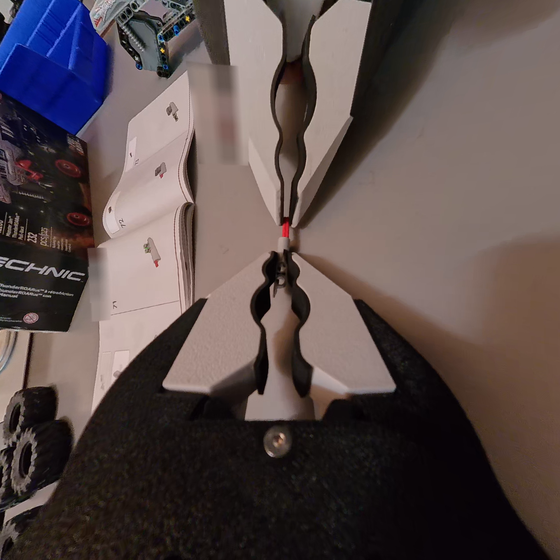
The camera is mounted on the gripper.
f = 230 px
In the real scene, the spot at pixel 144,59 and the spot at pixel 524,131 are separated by 0.390 metres, point to point.
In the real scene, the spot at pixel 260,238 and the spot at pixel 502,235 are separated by 0.133 metres, point to point.
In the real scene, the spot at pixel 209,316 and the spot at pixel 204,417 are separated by 0.036 metres, point to point.
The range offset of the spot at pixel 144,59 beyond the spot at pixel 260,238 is 0.116 metres.
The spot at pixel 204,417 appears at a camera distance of 0.059 metres.
